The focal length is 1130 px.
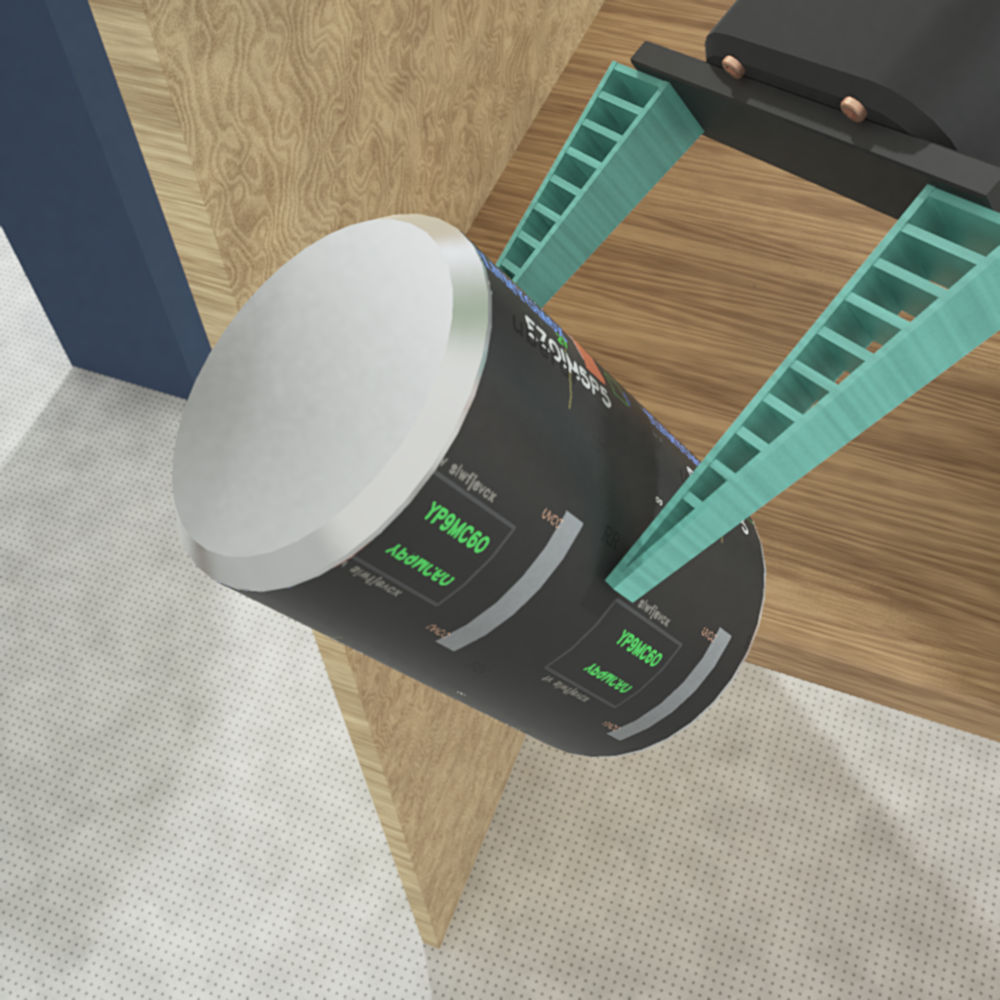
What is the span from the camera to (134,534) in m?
1.580

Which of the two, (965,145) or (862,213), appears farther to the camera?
(862,213)

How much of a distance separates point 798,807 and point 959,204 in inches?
48.57

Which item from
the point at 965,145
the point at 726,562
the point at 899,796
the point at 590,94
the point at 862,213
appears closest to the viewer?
the point at 965,145

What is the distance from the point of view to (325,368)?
192 mm

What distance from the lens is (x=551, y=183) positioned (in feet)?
0.852

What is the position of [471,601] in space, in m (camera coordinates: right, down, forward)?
(-0.005, 0.017, 0.191)

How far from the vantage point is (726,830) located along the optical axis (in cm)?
130.6

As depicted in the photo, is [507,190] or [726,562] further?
[507,190]

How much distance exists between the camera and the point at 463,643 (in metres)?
0.199

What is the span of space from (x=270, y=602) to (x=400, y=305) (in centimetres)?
5.4

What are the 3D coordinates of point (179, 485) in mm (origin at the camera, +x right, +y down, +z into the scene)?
(-58, -3, 204)

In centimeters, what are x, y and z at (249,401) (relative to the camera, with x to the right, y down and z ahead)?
(-4.5, -1.8, 20.2)

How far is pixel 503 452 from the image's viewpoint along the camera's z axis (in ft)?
0.588

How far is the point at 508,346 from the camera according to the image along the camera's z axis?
7.12 inches

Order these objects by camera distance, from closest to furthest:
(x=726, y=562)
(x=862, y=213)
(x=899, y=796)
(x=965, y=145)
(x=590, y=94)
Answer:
1. (x=965, y=145)
2. (x=726, y=562)
3. (x=862, y=213)
4. (x=590, y=94)
5. (x=899, y=796)

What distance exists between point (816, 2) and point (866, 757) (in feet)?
4.146

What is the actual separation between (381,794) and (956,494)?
0.508m

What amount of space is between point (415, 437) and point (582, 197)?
10.2 cm

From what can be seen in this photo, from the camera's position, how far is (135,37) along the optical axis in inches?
13.89

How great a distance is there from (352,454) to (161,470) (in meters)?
1.541

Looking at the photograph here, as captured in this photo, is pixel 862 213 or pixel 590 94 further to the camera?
pixel 590 94

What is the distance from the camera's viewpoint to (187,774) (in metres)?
1.371
